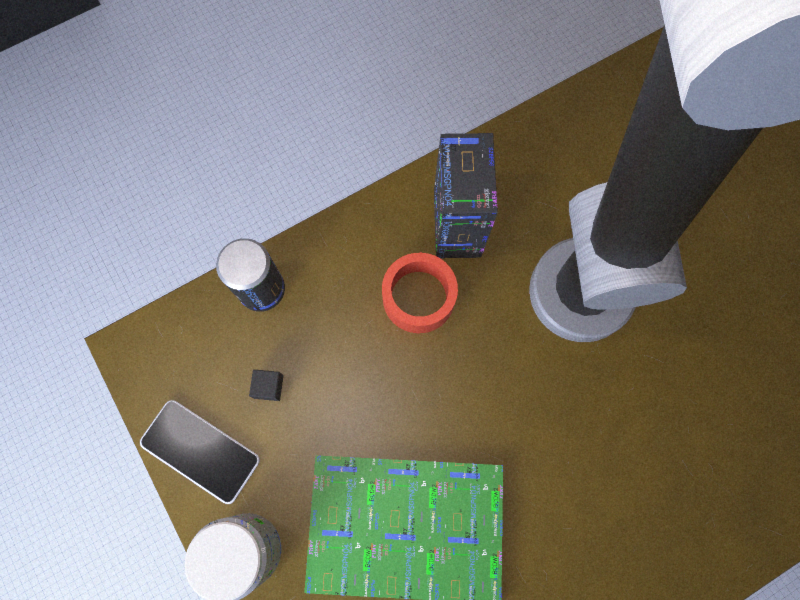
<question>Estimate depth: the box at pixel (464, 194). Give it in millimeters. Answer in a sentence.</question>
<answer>The box at pixel (464, 194) is at a depth of 801 mm.</answer>
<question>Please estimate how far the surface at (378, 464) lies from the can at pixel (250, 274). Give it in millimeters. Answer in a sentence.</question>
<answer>The vector from the surface at (378, 464) to the can at pixel (250, 274) has a length of 292 mm.</answer>
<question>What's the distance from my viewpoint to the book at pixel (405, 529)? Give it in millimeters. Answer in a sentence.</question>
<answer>As far as I can tell, the book at pixel (405, 529) is 856 mm from the camera.</answer>
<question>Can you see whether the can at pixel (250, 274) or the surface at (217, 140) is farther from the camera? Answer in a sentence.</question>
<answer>In terms of distance to the camera, between the can at pixel (250, 274) and the surface at (217, 140) the larger belongs to the surface at (217, 140).</answer>
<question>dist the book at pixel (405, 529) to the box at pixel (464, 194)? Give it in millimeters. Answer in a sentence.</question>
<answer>The 3D distance between the book at pixel (405, 529) and the box at pixel (464, 194) comes to 422 mm.</answer>
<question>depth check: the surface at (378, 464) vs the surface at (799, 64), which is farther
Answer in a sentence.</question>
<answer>Of the surface at (378, 464) and the surface at (799, 64), the more remote from the camera is the surface at (378, 464).</answer>
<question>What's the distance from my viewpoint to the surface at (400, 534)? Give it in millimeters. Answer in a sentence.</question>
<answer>Looking through the camera, the surface at (400, 534) is about 854 mm away.</answer>
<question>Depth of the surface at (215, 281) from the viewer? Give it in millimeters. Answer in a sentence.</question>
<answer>Seen from the camera, the surface at (215, 281) lies at a depth of 951 mm.</answer>
